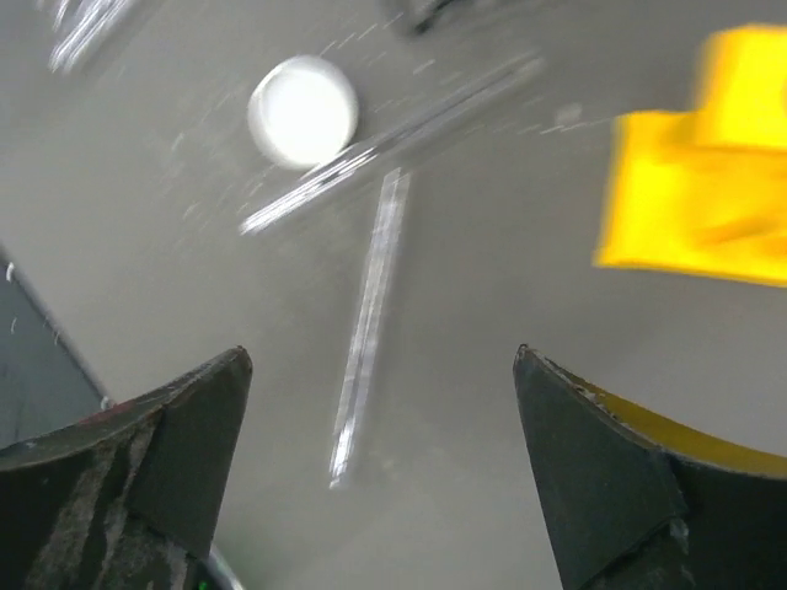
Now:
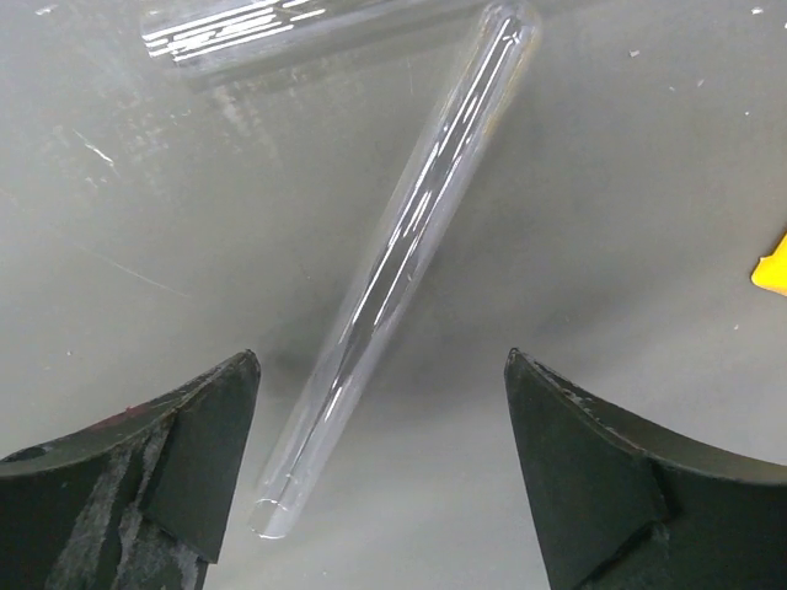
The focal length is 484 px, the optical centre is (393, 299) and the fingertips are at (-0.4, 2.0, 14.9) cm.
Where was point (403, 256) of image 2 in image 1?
[371, 302]
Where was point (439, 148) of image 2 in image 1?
[377, 246]
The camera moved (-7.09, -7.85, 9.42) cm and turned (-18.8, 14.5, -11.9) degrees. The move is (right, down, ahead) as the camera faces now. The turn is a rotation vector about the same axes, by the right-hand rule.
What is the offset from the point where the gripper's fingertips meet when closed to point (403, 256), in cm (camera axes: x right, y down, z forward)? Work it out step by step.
Same point in image 1: (371, 302)
Lens distortion: small
Corrected for the turn = (371, 302) rotated by (18.8, -14.5, 11.9) degrees = (256, 115)
Shift in x = 256 - 403 = -147 px
Pixels from centre = 256 - 393 = -137 px
Depth = (focal length × move right - pixels from centre × move ahead) / shift = (484 × (-7.09) - (-137) × 9.42) / (-147) = (-3431.56 - (-1290.54)) / (-147) = -2141.02 / (-147) = 14.6 cm
Right of the camera = (x - centre x) × depth / focal length = (403 - 393) × 14.6 / 484 = 0.3 cm
Down from the camera = (y - centre y) × depth / focal length = (256 - 299) × 14.6 / 484 = -1.3 cm
From the fingertips = (right, down, depth) - fingertips = (0.3, -1.3, 14.6) - (-0.4, 2.0, 14.9) = (0.7, -3.3, -0.3) cm
Would the fingertips close on that exact spot? no
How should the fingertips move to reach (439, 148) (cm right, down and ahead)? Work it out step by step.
Same point in image 1: (377, 246)
Lens distortion: small
Corrected for the turn = (377, 246) rotated by (18.8, -14.5, 11.9) degrees = (274, 51)
Shift in x = 274 - 439 = -165 px
Pixels from centre = 274 - 393 = -119 px
Depth = (focal length × move right - pixels from centre × move ahead) / shift = (484 × (-7.09) - (-119) × 9.42) / (-165) = (-3431.56 - (-1120.98)) / (-165) = -2310.58 / (-165) = 14.0 cm
Right of the camera = (x - centre x) × depth / focal length = (439 - 393) × 14.0 / 484 = 1.3 cm
Down from the camera = (y - centre y) × depth / focal length = (148 - 299) × 14.0 / 484 = -4.4 cm
From the fingertips = (right, down, depth) - fingertips = (1.3, -4.4, 14.0) - (-0.4, 2.0, 14.9) = (1.7, -6.4, -0.9) cm
Would the fingertips close on that exact spot? no
